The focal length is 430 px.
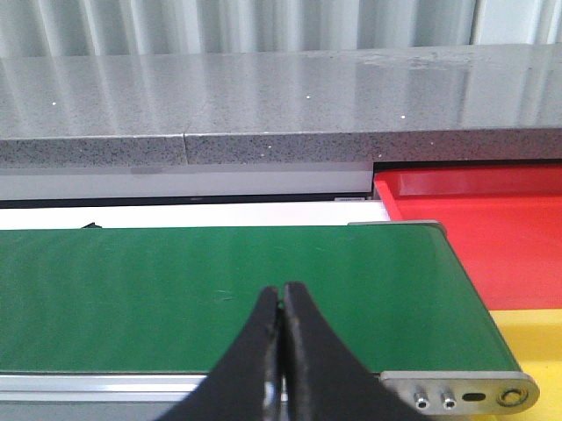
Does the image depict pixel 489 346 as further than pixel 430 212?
No

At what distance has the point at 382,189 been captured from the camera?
1.662 feet

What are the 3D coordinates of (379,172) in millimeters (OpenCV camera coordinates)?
(123, -34, 527)

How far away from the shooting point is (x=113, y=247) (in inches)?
13.38

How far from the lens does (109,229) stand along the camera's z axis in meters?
0.364

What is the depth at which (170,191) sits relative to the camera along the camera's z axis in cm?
55.0

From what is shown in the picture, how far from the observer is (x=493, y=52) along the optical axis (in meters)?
0.899

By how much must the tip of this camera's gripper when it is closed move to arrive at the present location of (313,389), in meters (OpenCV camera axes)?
(0.002, -0.002, -0.049)

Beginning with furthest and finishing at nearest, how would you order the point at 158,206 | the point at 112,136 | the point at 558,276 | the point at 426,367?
1. the point at 158,206
2. the point at 112,136
3. the point at 558,276
4. the point at 426,367

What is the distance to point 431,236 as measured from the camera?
0.339 m

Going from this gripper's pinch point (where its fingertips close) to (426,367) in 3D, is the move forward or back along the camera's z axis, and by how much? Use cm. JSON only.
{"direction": "forward", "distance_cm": 11.2}

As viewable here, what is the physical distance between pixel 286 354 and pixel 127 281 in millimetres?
239

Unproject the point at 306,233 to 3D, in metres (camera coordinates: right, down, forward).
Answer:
(0.023, 0.027, 0.348)

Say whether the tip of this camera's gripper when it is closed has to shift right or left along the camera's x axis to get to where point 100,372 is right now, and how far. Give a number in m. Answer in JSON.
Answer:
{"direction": "left", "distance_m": 0.099}

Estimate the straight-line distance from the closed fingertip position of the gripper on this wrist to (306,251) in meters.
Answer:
0.211

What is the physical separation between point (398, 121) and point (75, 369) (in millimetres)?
423

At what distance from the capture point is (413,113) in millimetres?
546

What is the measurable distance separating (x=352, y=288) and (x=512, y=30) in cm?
93.9

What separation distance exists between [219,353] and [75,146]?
1.203 ft

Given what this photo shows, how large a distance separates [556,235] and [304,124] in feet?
0.979

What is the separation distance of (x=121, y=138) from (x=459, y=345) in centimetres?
41.2

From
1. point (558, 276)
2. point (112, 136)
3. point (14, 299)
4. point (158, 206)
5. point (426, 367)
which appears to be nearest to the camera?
point (426, 367)

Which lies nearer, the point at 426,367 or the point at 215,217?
the point at 426,367

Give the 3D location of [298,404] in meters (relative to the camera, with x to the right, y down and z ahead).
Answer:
(0.003, 0.032, 0.068)

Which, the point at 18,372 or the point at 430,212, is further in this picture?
the point at 430,212

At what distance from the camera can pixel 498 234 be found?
46.6 centimetres

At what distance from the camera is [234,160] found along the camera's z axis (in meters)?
0.511
